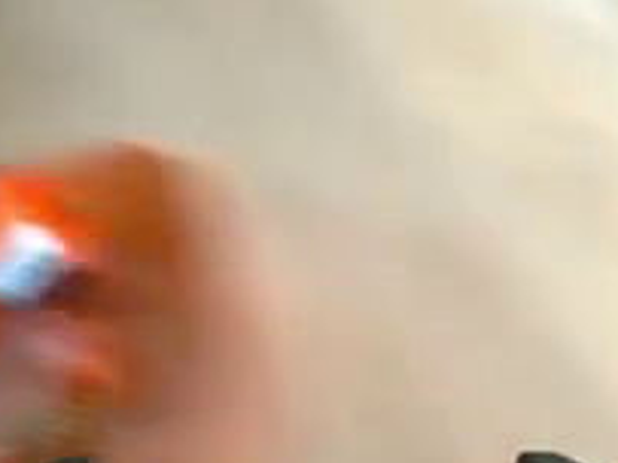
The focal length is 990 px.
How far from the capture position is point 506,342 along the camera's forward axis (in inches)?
12.80

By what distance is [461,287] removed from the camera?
33.6cm

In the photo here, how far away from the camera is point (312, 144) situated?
0.370 meters

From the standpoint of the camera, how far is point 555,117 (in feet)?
1.207

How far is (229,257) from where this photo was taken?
34.9 centimetres

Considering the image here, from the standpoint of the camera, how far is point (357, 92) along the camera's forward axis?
0.381m

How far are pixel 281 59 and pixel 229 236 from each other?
0.262 ft

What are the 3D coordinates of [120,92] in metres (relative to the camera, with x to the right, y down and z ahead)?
(-0.075, -0.054, 0.391)

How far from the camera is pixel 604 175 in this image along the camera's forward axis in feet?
1.163

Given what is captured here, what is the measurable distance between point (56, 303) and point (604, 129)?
0.201 meters

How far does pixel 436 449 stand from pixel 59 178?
0.147m

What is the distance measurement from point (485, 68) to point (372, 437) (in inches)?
5.90

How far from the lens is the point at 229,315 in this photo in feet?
1.106

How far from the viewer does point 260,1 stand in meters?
0.408

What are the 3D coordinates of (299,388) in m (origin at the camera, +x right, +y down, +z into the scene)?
(-0.003, 0.052, 0.322)

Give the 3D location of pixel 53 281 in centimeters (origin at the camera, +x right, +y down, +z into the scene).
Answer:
(-8.4, 1.7, 31.8)
